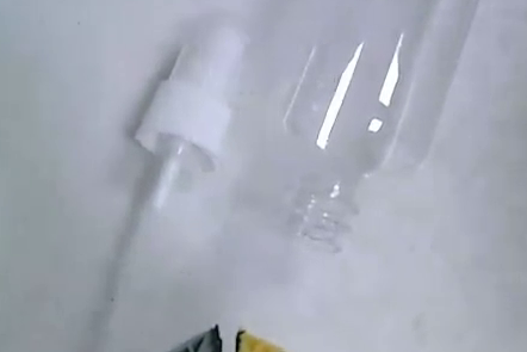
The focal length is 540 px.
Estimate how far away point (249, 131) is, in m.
0.169
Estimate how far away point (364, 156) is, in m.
0.165
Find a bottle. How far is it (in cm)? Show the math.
Position in the image: (358, 45)
Edge pixels: (252, 56), (437, 119)
Size in the image = √((437 − 252)² + (119 − 56)²) = 195 px
Real size ≈ 6.2 cm
Distance = focal length × real size ÷ size in the image = 540 × 6.2 ÷ 195 = 17.2 cm
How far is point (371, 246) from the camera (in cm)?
15.9
